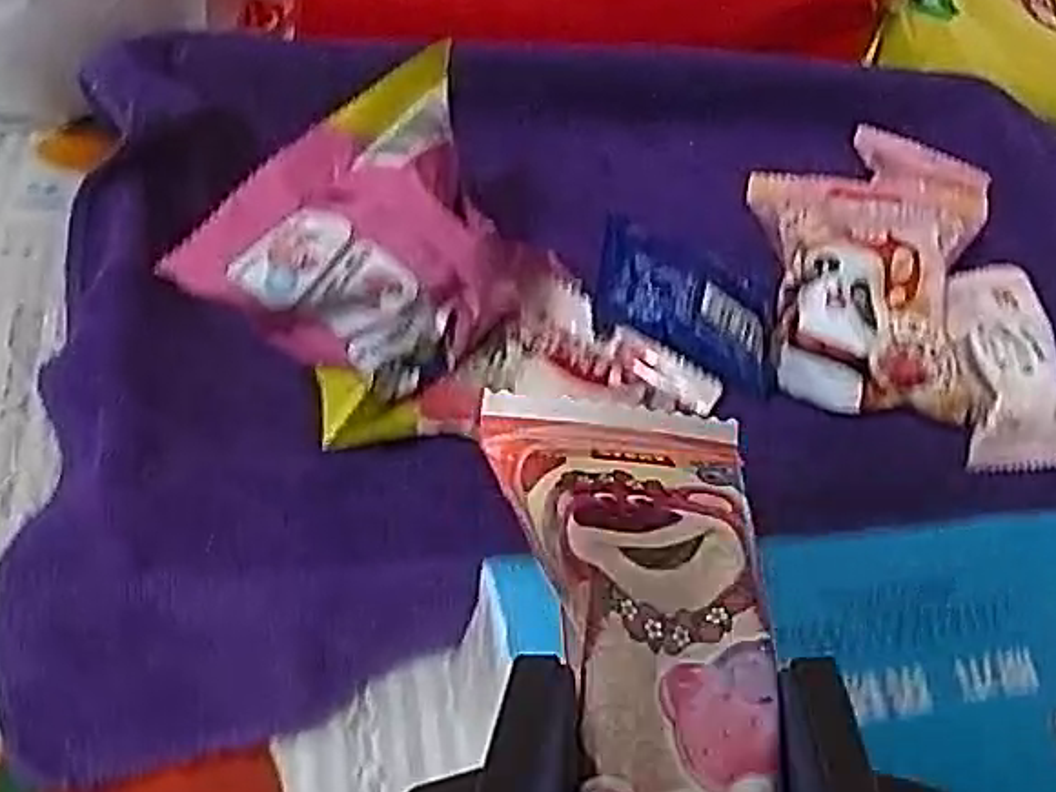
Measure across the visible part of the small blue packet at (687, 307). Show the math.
Physical size ≈ 5.7 cm
Edges: (602, 264), (768, 348)
Apparent size = √((768 - 602)² + (348 - 264)²) = 186 px
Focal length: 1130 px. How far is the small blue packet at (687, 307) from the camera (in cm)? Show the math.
Distance = focal length × physical size / apparent size = 1130 × 5.7 / 186 = 34.6 cm
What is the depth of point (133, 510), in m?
0.238
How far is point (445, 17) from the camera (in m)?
0.385
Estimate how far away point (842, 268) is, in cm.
32.6
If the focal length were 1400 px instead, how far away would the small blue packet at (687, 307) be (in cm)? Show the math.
Distance = focal length × physical size / apparent size = 1400 × 5.7 / 186 = 42.9 cm
